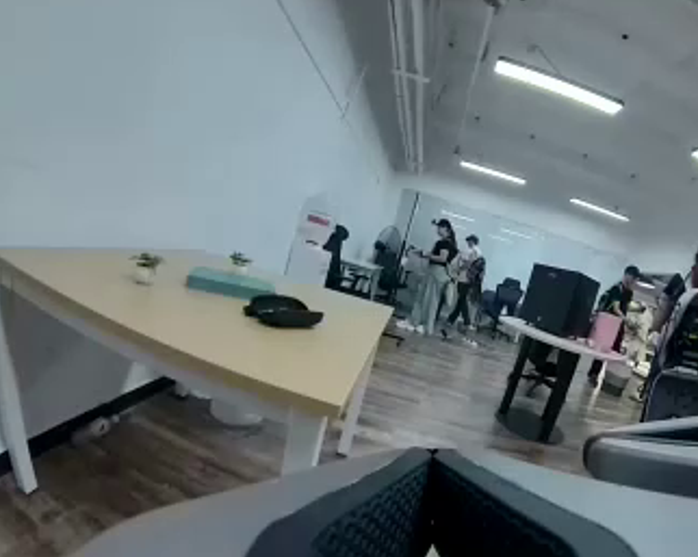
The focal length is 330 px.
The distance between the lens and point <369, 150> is 14.5 feet.
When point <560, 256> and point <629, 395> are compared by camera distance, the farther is point <560, 256>.
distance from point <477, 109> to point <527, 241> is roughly 7.5 feet
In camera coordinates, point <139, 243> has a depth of 4.3 feet.
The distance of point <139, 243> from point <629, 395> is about 17.1 feet.
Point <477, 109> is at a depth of 14.9 feet.
